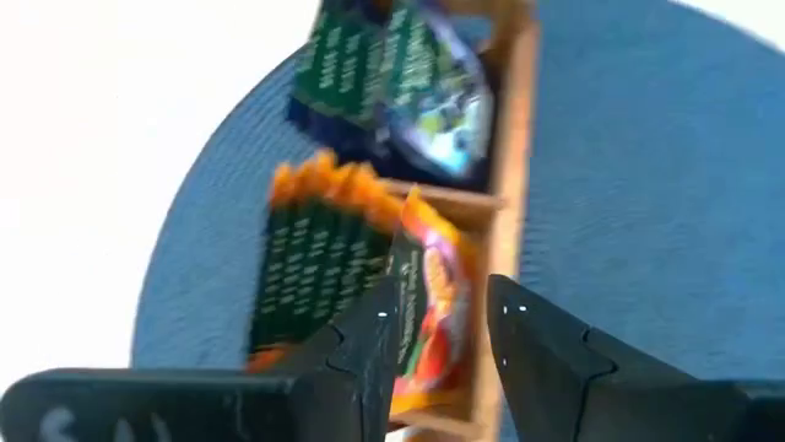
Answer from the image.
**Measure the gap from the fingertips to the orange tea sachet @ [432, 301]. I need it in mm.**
Roughly 21 mm.

